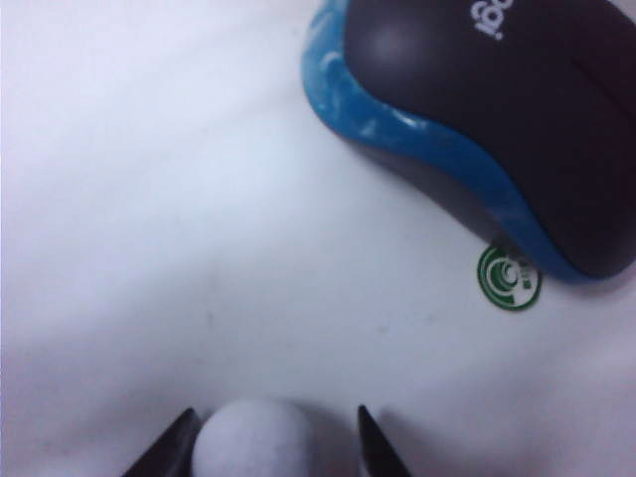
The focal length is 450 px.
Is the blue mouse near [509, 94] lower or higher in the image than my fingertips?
The blue mouse near [509, 94] is higher in the image.
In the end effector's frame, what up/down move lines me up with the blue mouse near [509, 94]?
It's 2.4 inches up in the gripper's frame.
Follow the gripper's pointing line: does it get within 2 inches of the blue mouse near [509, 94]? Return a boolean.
false
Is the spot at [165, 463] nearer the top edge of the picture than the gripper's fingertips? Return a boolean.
False.
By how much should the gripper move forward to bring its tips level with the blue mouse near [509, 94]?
Estimated 0.9 inches.
